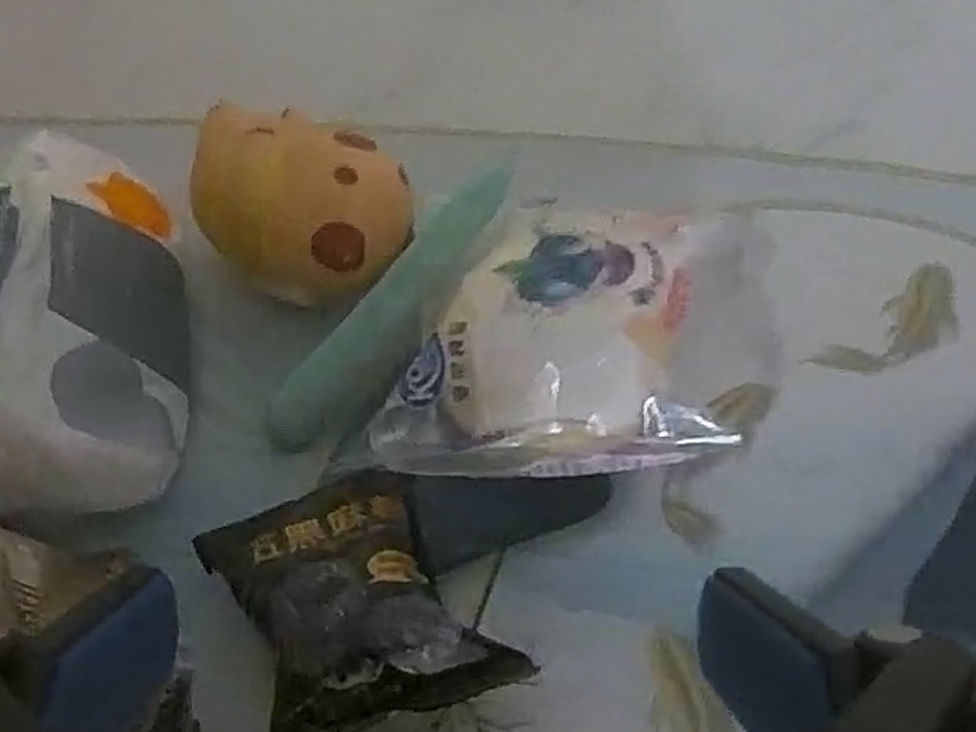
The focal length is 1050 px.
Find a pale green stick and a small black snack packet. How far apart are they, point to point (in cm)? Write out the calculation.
Pale green stick: at (396, 310), depth ~ 26.2 cm
Small black snack packet: at (361, 617), depth ~ 20.1 cm
Difference across the image ~ 6.2 cm
Depth difference = 26.2 - 20.1 = 6.1 cm
Straight-line distance = sqrt(difference across the image**2 + depth difference**2) = sqrt(6.2**2 + 6.1**2) = 8.7 cm
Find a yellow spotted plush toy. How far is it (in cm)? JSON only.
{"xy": [298, 212], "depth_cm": 26.5}
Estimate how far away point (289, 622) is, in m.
0.202
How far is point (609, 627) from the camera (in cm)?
22.4
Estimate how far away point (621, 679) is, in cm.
21.6
